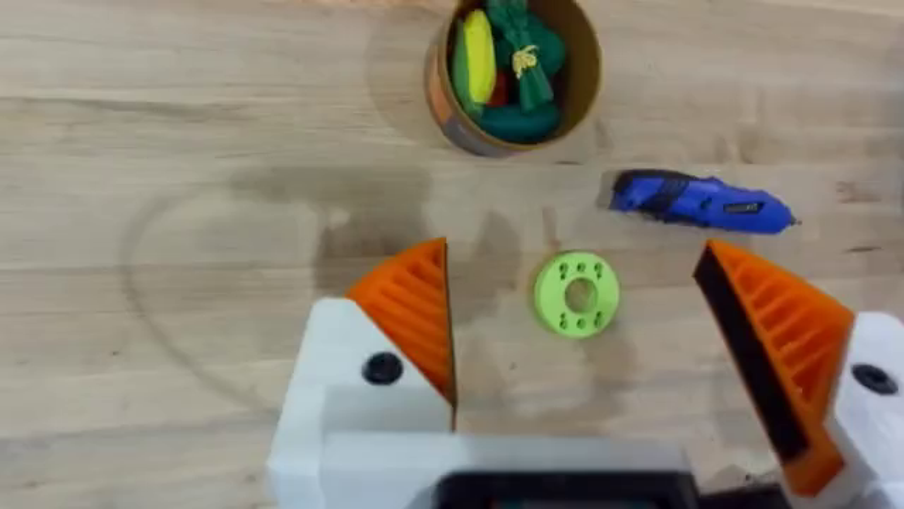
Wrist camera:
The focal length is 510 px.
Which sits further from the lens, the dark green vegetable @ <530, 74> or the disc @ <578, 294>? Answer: the disc
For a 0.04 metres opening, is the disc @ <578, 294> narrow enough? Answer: no
